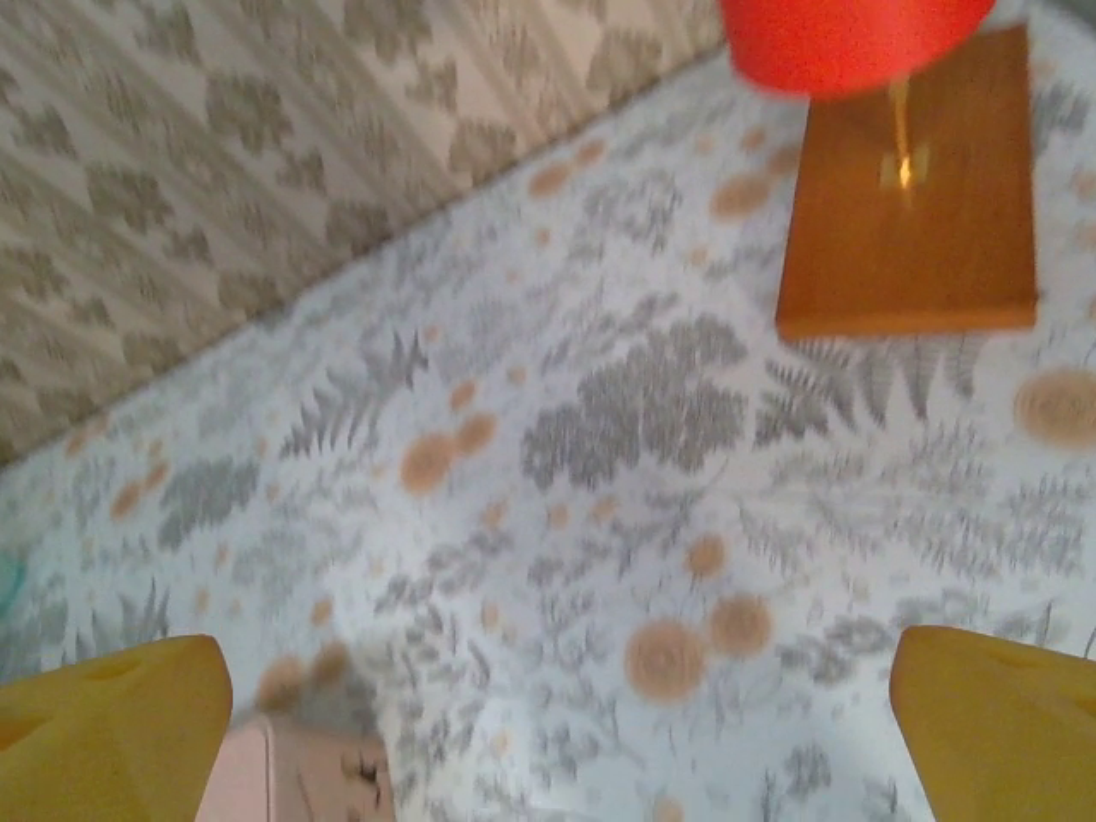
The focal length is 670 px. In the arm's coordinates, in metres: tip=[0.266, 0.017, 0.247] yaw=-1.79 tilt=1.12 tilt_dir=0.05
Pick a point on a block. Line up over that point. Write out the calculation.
Block: at (908, 196)
Spot straight below the gripper: (839, 796)
Offset right in the image ≈ 0.110 m
Offset up in the image ≈ 0.283 m
Image right, in the arm's axes = (cos(yaw), sin(yaw)) = (cos(-1.79), sin(-1.79)) = (-0.217, -0.976)
Image up, in the arm's axes = (-sin(yaw), cos(yaw)) = (0.976, -0.217)
Move = offset right × image right + offset up × image up = 0.110 × (-0.217, -0.976) + 0.283 × (0.976, -0.217) = (0.252, -0.169) m
New position = tip + move = (0.266, 0.017) + (0.252, -0.169) = (0.518, -0.152) m
Length of the move = √(0.252² + (-0.169)²) = 0.303 m
Lined up before moving (within 0.02 m)? 0.303 ≥ 0.02, so no
